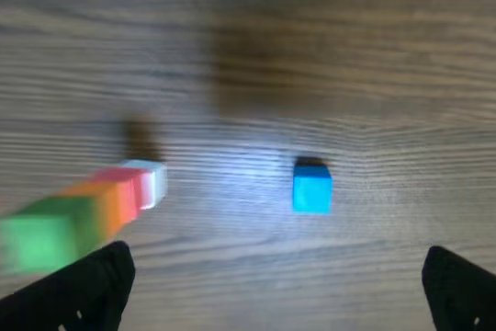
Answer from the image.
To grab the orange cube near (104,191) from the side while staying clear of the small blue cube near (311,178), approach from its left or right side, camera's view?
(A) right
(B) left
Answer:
B
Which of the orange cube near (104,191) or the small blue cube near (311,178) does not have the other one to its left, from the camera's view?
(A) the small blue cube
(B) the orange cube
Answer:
B
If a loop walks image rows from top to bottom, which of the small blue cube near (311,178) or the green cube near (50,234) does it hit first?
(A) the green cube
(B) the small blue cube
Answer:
B
